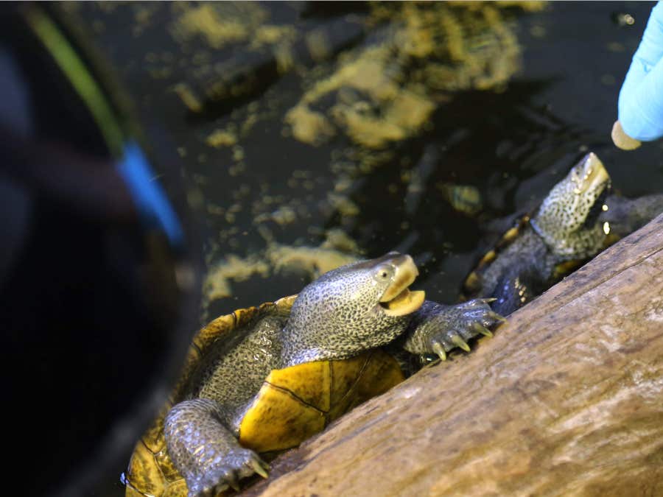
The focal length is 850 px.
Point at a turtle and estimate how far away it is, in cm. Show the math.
Pixel: (291, 374)
Edges: (124, 475), (487, 300)
Size in the image = √((487 - 124)² + (475 - 300)²) = 403 px
Real size ≈ 18.2 cm
Depth = focal length × real size / size in the image = 850 × 18.2 / 403 = 38.4 cm
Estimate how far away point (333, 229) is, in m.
0.505
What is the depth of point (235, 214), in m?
0.509
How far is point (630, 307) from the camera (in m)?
0.306
